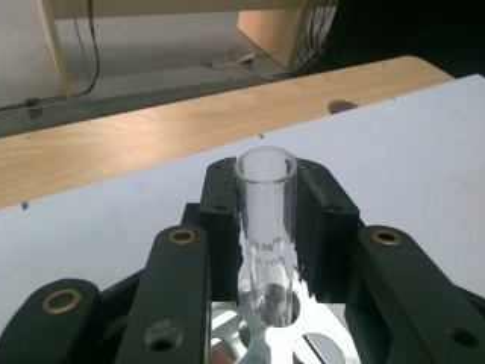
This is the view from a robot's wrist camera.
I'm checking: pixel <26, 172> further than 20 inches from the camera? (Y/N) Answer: N
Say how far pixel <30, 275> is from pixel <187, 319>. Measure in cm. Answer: Approximately 18.2 centimeters.
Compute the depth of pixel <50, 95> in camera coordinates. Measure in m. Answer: It's 1.423 meters away.
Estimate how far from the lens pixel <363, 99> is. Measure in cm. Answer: 43.4 centimeters from the camera.
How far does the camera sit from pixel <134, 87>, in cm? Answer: I'd estimate 154.0 centimeters.
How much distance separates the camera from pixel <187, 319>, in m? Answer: It's 0.051 meters away.
